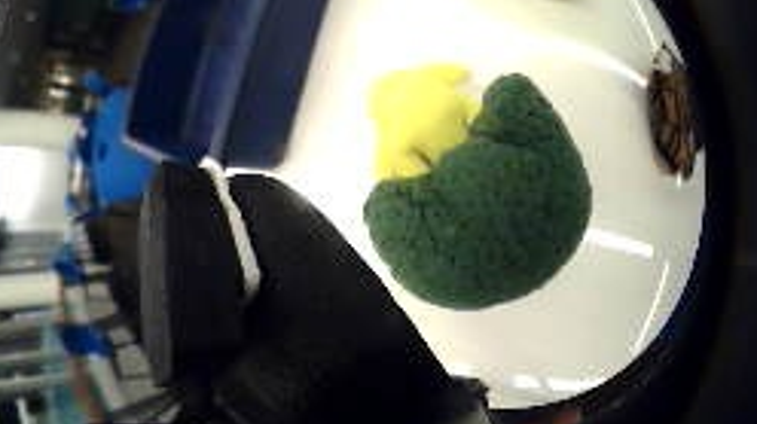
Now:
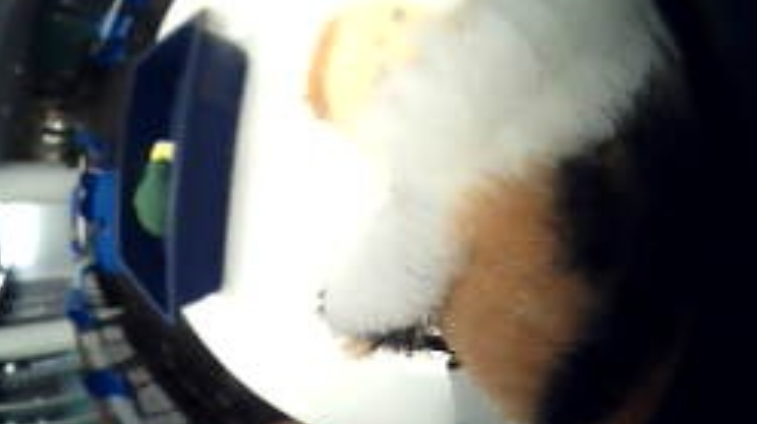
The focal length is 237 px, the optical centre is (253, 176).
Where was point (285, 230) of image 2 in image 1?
[411, 69]
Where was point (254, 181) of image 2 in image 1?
[359, 22]
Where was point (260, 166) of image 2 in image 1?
[369, 5]
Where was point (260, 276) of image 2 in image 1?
[365, 140]
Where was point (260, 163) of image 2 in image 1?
[369, 2]
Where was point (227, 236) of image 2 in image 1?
[307, 97]
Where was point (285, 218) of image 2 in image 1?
[410, 54]
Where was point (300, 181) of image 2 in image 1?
[429, 14]
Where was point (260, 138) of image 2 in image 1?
out of view
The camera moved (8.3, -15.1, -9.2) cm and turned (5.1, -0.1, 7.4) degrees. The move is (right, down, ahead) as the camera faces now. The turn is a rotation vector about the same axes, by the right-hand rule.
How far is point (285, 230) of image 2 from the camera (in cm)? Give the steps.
Match in image 1: (411, 69)
Lens distortion: too large to triangulate
Estimated depth ≈ 26.2 cm
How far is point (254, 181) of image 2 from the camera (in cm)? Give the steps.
Match in image 1: (359, 22)
Lens distortion: too large to triangulate
Estimated depth ≈ 29.8 cm
